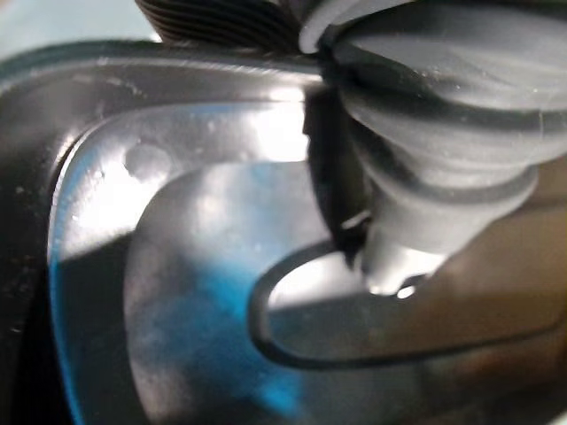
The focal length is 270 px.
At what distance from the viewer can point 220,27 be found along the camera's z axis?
0.076 metres

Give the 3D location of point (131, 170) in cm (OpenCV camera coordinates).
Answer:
(-3.8, -1.2, 6.4)

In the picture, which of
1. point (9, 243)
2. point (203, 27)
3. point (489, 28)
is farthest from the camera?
point (203, 27)

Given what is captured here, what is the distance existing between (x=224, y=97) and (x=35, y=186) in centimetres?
4.3

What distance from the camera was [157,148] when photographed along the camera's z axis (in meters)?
0.064

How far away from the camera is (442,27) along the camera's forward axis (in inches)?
1.32

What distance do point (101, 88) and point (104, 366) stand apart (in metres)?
0.067

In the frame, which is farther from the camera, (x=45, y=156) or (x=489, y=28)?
(x=45, y=156)

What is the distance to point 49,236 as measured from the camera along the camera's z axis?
0.060m

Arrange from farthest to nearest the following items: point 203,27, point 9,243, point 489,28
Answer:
point 203,27 → point 9,243 → point 489,28

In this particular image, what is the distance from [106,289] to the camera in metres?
0.068

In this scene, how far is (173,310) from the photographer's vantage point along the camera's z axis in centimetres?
7.4

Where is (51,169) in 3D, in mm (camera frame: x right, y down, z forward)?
(-50, -11, 56)

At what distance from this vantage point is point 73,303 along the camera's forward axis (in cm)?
6.5

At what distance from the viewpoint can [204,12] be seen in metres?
0.079

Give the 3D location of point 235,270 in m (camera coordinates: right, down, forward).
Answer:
(-0.017, 0.015, 0.080)

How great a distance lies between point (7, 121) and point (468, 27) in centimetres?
7.0

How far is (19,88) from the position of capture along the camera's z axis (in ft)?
0.138

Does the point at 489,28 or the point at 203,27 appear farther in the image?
the point at 203,27
